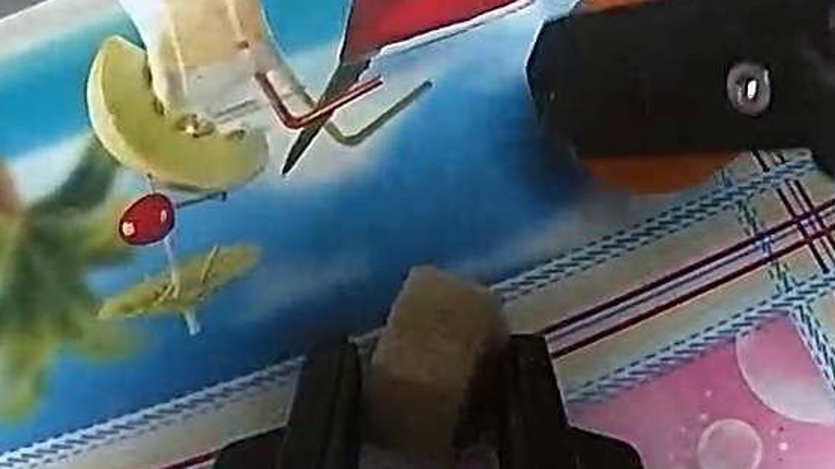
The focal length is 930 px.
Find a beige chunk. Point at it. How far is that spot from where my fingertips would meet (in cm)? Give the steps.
Where the fingertips would meet: pixel (426, 363), depth ~ 13.1 cm
Beige chunk: pixel (440, 322), depth ~ 11.4 cm
Ahead = object depth - fingertip depth = 11.4 - 13.1 = -1.7 cm
Right of the fingertips ~ 0.2 cm
Down from the fingertips ~ -1.0 cm
Total distance = sqrt(ahead**2 + right**2 + down**2) = sqrt((-1.7)**2 + 0.2**2 + (-1.0)**2) = 2.0 cm
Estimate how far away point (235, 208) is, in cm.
14.3
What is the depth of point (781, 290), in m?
0.134
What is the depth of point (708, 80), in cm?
9.3
